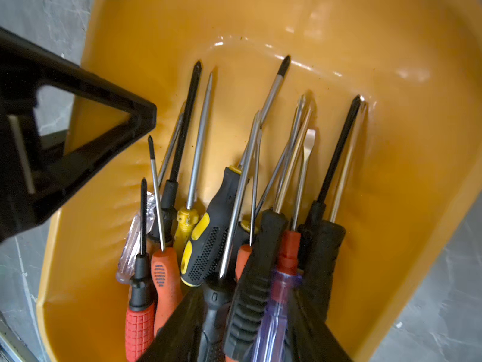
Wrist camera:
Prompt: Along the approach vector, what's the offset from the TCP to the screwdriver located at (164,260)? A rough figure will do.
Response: 4 centimetres

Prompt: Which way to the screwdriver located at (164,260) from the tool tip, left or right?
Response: Left

